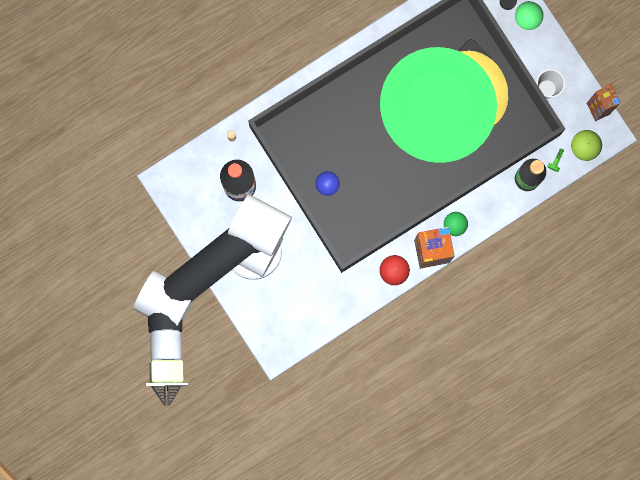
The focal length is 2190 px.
depth of the box at 603,102
(in feet) Format: JSON
Answer: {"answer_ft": 16.1}
Let me check the distance from the cup at 551,83 to the box at 603,102. (in feet) Format: JSON
Answer: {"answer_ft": 0.7}
What's the depth to the cup at 551,83? (in feet) Format: JSON
Answer: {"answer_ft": 16.7}
